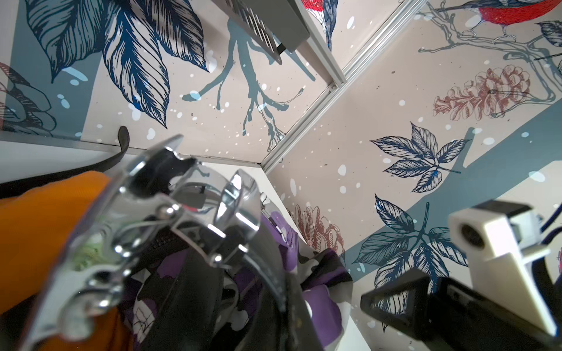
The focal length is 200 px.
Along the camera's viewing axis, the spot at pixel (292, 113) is 70 centimeters out.
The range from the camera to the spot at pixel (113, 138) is 42 centimeters.
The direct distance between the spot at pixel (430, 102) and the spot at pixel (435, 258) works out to 39 centimeters.
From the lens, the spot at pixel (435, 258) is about 51 centimeters away.
